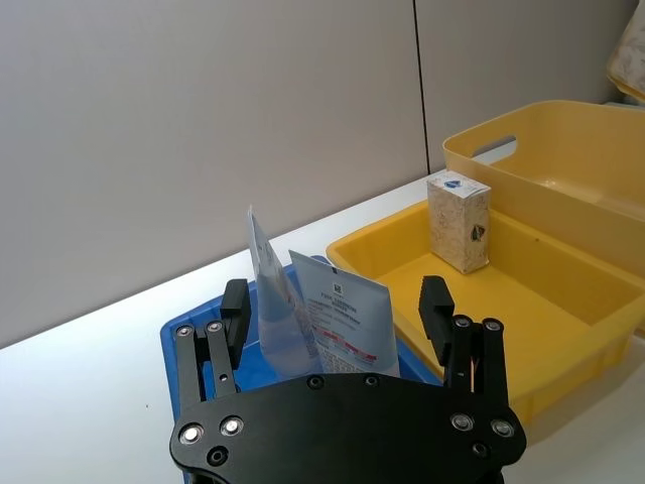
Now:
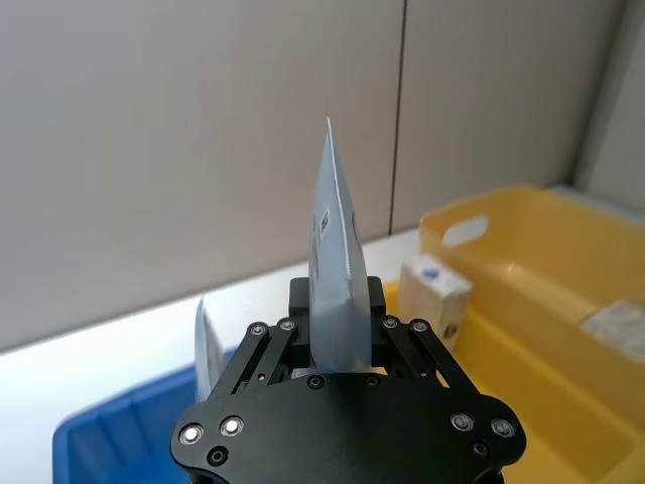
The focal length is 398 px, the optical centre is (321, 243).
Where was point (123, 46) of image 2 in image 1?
[168, 33]
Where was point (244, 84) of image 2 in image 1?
[269, 48]
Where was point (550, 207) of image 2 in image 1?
[578, 112]
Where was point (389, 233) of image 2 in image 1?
[428, 172]
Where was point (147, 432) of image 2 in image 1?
hidden
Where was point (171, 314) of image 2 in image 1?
[239, 257]
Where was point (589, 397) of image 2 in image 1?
[603, 262]
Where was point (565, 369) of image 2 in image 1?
[581, 242]
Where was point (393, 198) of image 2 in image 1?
[426, 135]
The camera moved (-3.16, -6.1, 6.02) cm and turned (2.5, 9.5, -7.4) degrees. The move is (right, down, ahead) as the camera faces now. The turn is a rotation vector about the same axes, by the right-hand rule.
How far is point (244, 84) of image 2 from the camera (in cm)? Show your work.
In image 1: (269, 48)
Lens distortion: small
With the camera's turn undone = (269, 48) rotated by (-2.5, -9.5, 7.4) degrees = (227, 54)
Disparity in y = 54 - 84 = -30 px
Pixels from centre = 54 - 243 = -189 px
Depth = (focal length × move down - pixels from centre × move ahead) / disparity = (398 × (-6.1) - (-189) × 6.02) / (-30) = (-2427.8 - (-1137.78)) / (-30) = -1290.02 / (-30) = 43.0 cm
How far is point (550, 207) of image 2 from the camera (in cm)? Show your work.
In image 1: (578, 112)
Lens distortion: small
With the camera's turn undone = (578, 112) rotated by (-2.5, -9.5, 7.4) degrees = (503, 168)
Disparity in x = 503 - 550 = -47 px
Pixels from centre = 503 - 321 = 182 px
Depth = (focal length × move right - pixels from centre × move ahead) / disparity = (398 × (-3.16) - 182 × 6.02) / (-47) = (-1257.68 - 1095.64) / (-47) = -2353.32 / (-47) = 50.1 cm
